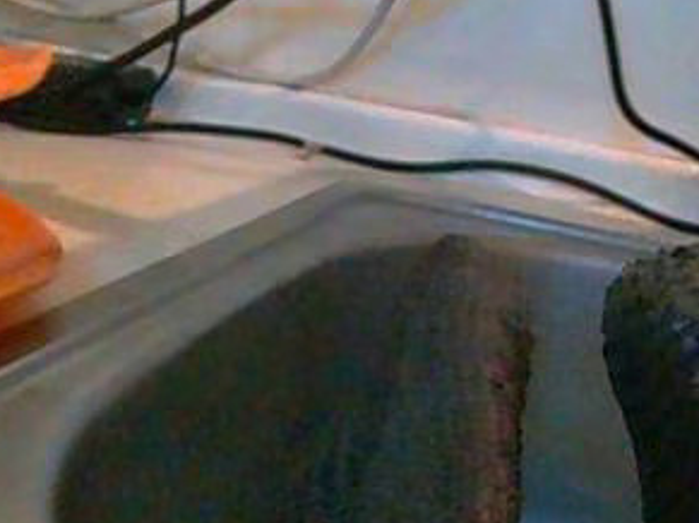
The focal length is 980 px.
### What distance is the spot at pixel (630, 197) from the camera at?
529 mm.

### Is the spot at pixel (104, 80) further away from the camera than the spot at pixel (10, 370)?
Yes.

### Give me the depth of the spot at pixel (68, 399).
251 mm.

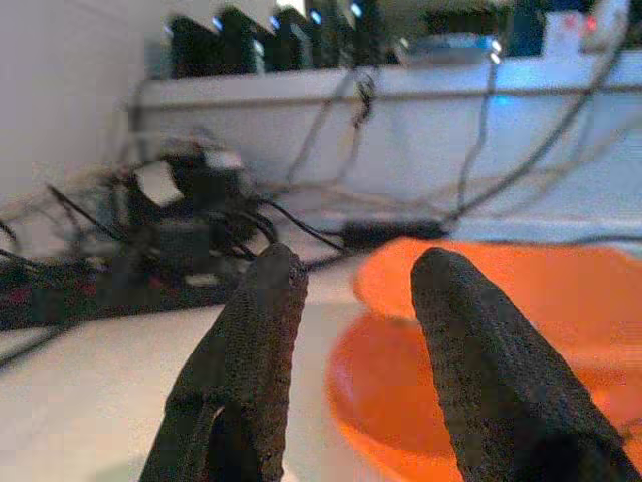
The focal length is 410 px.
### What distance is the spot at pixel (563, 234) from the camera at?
541 mm.

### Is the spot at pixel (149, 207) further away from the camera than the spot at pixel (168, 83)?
No.

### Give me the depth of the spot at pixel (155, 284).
368 mm.

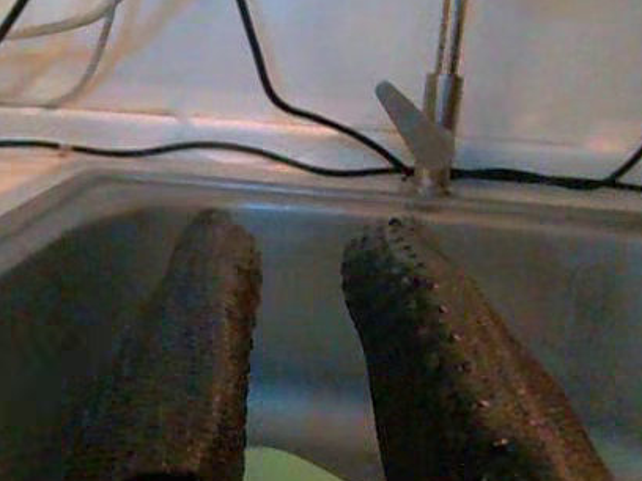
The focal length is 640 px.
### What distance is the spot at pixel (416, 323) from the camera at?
77 mm.

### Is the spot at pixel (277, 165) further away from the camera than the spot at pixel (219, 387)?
Yes.

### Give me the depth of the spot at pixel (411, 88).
511 mm.

